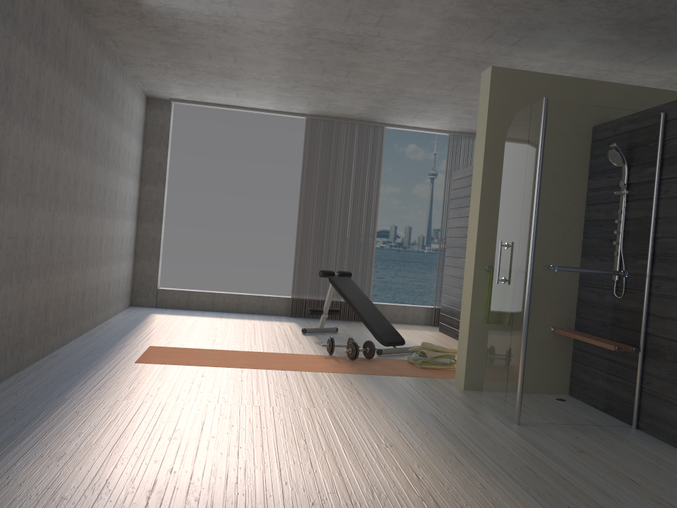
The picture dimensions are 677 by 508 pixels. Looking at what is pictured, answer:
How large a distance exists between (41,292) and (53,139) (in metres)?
1.13

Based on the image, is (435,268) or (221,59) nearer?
(221,59)

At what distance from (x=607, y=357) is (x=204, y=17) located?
3.91 m

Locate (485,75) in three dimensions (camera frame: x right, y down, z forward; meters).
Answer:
(1.16, -1.41, 4.62)

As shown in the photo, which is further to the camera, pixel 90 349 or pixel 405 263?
pixel 405 263

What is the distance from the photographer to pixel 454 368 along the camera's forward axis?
5.27 meters

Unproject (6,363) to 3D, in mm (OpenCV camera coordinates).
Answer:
(-2128, 702, 3762)

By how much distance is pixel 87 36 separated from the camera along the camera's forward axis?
16.1 feet

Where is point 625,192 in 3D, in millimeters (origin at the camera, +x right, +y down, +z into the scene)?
(1850, -395, 3784)

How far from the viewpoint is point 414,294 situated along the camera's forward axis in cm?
3779

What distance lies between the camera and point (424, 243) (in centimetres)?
3759

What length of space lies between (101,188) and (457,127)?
466cm

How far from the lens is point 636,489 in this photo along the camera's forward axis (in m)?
2.79

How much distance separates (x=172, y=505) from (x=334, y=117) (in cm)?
642

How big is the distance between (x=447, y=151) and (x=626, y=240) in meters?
4.71

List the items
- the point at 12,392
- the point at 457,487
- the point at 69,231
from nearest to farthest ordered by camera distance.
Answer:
1. the point at 457,487
2. the point at 12,392
3. the point at 69,231

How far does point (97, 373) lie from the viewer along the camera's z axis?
4129 millimetres

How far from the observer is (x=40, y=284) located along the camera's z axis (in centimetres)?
427

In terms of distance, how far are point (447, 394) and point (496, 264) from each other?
40.7 inches

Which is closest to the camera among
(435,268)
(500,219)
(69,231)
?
(500,219)

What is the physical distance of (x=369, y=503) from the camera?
2.40m

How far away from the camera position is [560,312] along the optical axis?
374 centimetres

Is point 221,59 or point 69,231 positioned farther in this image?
point 221,59
